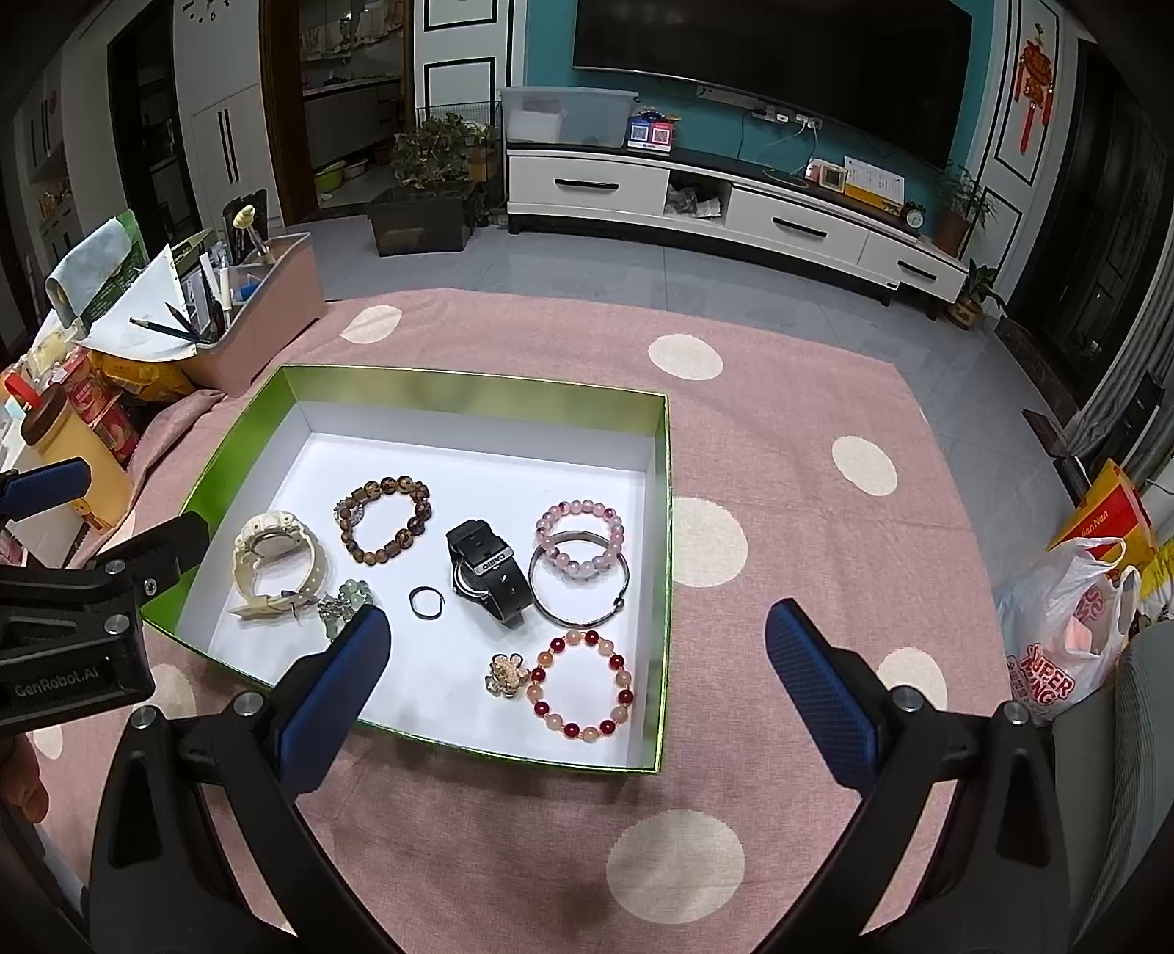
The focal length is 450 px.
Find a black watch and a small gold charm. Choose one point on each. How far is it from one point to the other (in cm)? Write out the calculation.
Black watch: pixel (486, 574), depth ~ 19.9 cm
Small gold charm: pixel (507, 677), depth ~ 21.0 cm
Offset in the image plane ~ 5.7 cm
Depth offset = 21.0 - 19.9 = 1.1 cm
Total distance = sqrt(offset in the image plane**2 + depth offset**2) = sqrt(5.7**2 + 1.1**2) = 5.8 cm
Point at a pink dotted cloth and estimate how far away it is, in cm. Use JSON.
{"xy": [467, 853], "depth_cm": 16.0}
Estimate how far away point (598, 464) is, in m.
0.31
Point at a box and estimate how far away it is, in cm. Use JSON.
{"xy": [499, 448], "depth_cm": 31.3}
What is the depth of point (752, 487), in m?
0.32
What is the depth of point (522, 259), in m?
1.49
